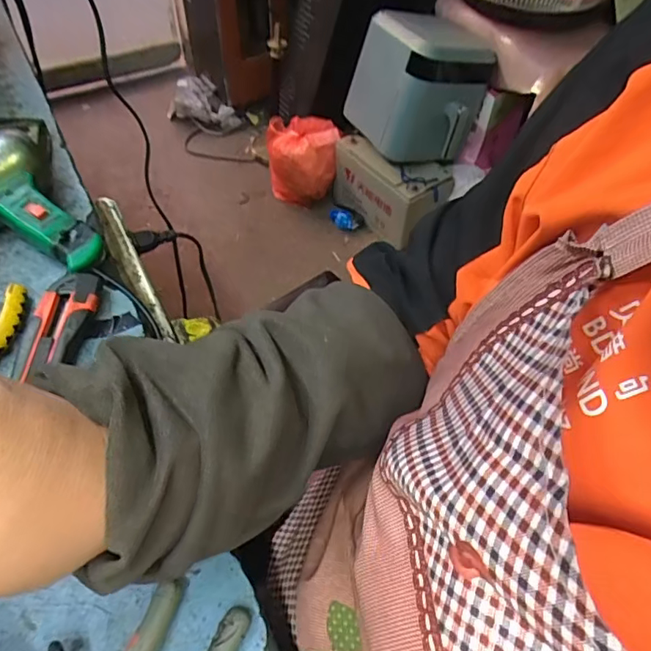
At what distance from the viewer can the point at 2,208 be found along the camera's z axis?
43.0 centimetres

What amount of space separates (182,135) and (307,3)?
63.9 cm

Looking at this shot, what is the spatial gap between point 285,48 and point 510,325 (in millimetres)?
1698

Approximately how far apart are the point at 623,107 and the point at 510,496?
144 millimetres

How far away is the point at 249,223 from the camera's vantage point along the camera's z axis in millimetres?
1690

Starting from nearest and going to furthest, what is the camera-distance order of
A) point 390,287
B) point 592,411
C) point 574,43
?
point 592,411
point 390,287
point 574,43

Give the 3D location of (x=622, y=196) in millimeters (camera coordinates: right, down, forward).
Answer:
(101, -44, 182)

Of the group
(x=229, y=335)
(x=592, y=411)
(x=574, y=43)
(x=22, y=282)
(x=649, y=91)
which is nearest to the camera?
(x=592, y=411)

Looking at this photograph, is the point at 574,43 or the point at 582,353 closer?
the point at 582,353

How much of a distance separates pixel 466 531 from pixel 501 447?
2.6cm

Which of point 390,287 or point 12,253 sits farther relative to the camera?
point 12,253

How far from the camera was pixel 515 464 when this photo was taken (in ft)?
0.489

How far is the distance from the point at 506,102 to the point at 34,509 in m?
1.674

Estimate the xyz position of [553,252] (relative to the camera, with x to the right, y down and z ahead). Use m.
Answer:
(0.087, -0.028, 0.205)

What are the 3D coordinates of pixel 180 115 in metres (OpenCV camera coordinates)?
(-0.556, -0.806, 2.060)

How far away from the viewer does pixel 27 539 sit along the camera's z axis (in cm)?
17.9

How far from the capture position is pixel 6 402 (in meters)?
0.182

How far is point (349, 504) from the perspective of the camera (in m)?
0.340

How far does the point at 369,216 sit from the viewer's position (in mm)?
1627

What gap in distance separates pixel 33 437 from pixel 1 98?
573 millimetres

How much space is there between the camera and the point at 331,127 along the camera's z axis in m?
1.674

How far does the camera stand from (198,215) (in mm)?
1704

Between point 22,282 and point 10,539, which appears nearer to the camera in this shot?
point 10,539
